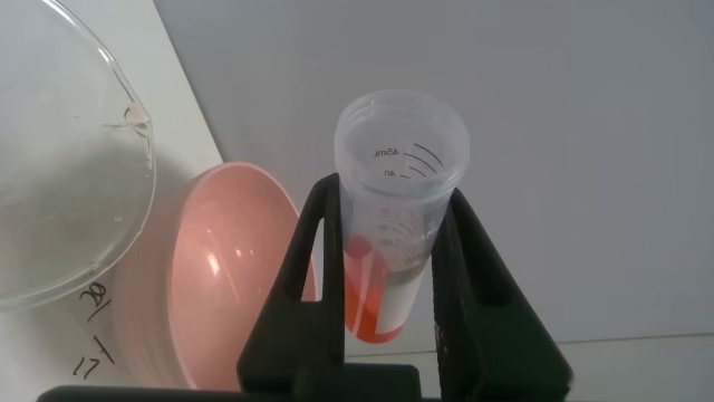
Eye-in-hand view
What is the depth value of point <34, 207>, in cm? 17
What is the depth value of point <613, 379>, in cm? 35
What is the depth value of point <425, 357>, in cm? 39
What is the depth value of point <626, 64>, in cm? 24
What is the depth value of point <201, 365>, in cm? 22
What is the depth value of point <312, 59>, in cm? 27
